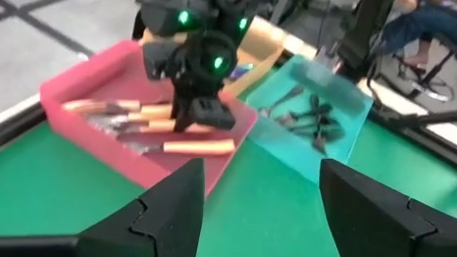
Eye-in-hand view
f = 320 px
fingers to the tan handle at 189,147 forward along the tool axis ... 33.8 centimetres
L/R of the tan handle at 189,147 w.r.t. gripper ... left
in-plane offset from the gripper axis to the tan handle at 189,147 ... left: 7.8 centimetres / down: 15.0 centimetres
